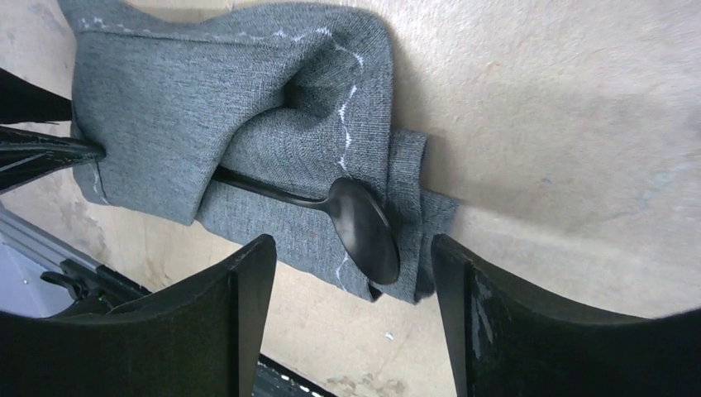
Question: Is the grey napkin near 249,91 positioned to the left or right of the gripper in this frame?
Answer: left

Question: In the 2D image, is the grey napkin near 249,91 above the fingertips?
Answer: yes

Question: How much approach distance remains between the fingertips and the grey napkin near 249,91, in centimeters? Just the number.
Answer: 5.7

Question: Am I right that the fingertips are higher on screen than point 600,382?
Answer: yes

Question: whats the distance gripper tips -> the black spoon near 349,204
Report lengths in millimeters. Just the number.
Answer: 15

